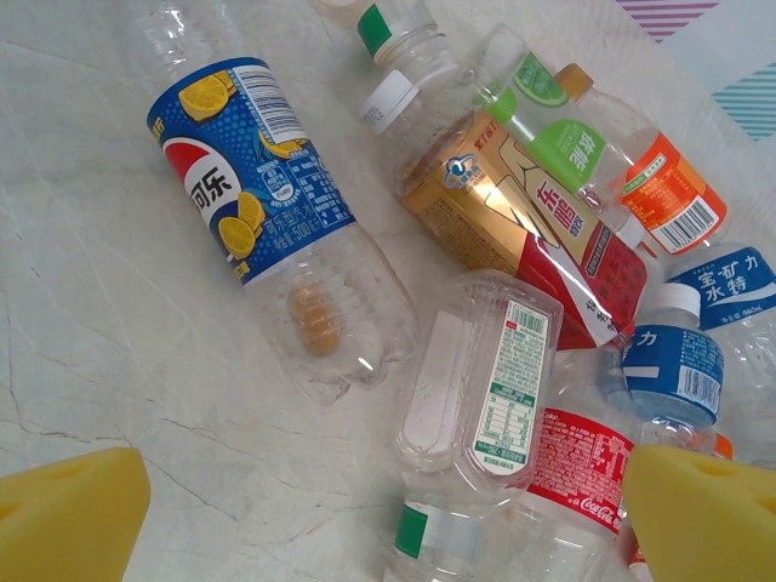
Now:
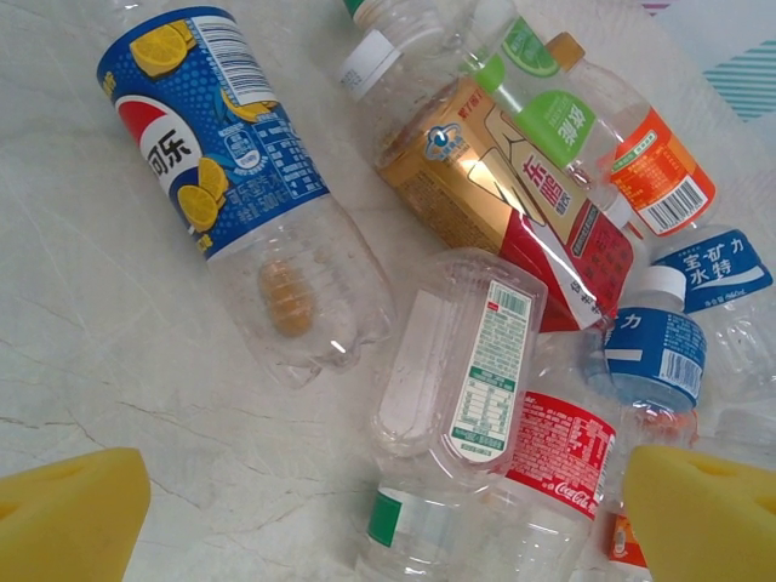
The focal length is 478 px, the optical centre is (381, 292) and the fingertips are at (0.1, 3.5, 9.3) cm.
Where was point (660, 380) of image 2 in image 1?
[678, 396]
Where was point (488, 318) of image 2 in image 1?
[507, 336]
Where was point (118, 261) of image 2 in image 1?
[161, 287]
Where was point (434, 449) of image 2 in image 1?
[458, 462]
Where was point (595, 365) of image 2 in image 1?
[614, 382]
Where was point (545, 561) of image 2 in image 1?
[571, 577]
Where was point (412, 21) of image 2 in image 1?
[429, 60]
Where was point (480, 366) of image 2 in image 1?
[501, 382]
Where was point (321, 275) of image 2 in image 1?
[349, 298]
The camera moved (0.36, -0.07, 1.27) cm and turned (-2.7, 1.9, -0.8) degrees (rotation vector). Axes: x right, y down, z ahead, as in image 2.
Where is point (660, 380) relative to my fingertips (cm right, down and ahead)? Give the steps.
Match in image 1: (678, 396)
Lens distortion: small
Without the rotation = (678, 396) rotated by (2.7, -1.9, 0.8) degrees = (653, 375)
Shift in x = 653 − 660 = -7 px, too small to triangulate
Depth ≈ 27.0 cm
Right of the camera ≈ 16.0 cm
Down from the camera ≈ 5.0 cm
From the fingertips = (right, down, depth) − fingertips = (16.0, 5.0, 27.0) − (0.1, 3.5, 9.3) = (15.9, 1.5, 17.7) cm
Is that point where the fingertips would close? no
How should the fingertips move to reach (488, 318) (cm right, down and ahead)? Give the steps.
Match in image 1: (507, 336)
Lens distortion: small
Without the rotation = (507, 336) rotated by (2.7, -1.9, 0.8) degrees = (489, 315)
Shift in y = 315 − 318 = -3 px, too small to triangulate
Depth ≈ 20.7 cm
Right of the camera = (x − centre x) × depth ÷ focal length = (488 − 381) × 20.7 ÷ 478 = 4.6 cm
Down from the camera = (y − centre y) × depth ÷ focal length = (318 − 292) × 20.7 ÷ 478 = 1.1 cm
From the fingertips = (right, down, depth) − fingertips = (4.6, 1.1, 20.7) − (0.1, 3.5, 9.3) = (4.5, -2.4, 11.4) cm
Is that point where the fingertips would close? no
